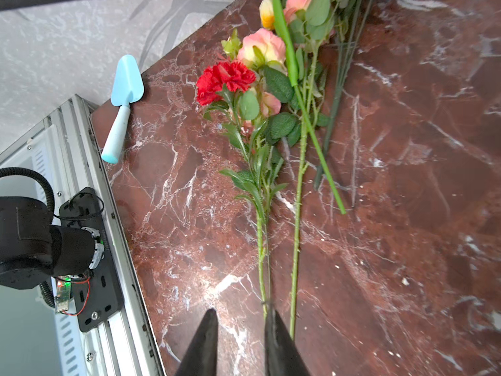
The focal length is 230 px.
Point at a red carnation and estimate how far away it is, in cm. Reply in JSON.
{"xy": [230, 74], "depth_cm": 25.8}
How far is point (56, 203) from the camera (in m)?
0.405
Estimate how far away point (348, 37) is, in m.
0.320
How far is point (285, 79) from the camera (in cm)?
30.9
